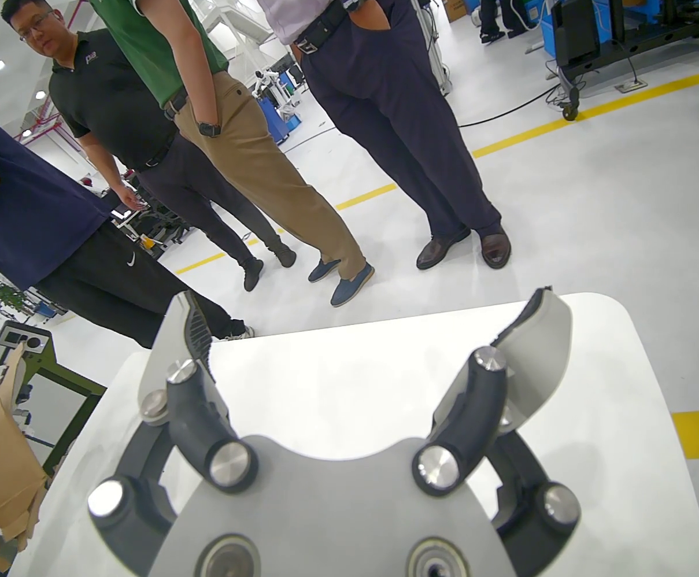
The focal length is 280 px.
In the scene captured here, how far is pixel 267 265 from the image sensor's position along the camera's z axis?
2.00m

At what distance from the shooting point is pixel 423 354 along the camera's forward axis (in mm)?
306

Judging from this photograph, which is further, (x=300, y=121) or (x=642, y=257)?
(x=300, y=121)

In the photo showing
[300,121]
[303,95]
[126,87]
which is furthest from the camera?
[303,95]

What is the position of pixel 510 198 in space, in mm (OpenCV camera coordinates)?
(723, -406, 1201)

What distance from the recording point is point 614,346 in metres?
0.21

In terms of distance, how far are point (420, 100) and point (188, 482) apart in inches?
38.45

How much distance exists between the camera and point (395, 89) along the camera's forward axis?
72.4cm

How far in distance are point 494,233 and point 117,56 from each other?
156.6 centimetres

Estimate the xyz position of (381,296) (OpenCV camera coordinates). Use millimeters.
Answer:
(138, 40, 1243)

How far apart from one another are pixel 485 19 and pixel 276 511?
13.433 ft

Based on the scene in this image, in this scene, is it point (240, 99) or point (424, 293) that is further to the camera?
point (424, 293)

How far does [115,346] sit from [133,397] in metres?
2.17

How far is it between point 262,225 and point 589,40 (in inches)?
77.34

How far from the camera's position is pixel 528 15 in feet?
7.73

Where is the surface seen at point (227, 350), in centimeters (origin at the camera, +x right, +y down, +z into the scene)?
(-22.8, 11.6, 50.9)

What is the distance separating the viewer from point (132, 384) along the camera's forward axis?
0.61 meters

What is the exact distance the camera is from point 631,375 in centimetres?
19.8

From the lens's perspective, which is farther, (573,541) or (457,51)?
(457,51)

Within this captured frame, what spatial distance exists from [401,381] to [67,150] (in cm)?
615.8

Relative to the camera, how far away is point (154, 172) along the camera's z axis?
1.21 meters

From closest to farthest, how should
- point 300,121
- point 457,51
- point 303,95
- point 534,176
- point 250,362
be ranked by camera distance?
point 250,362
point 534,176
point 457,51
point 300,121
point 303,95

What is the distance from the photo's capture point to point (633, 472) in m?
0.17
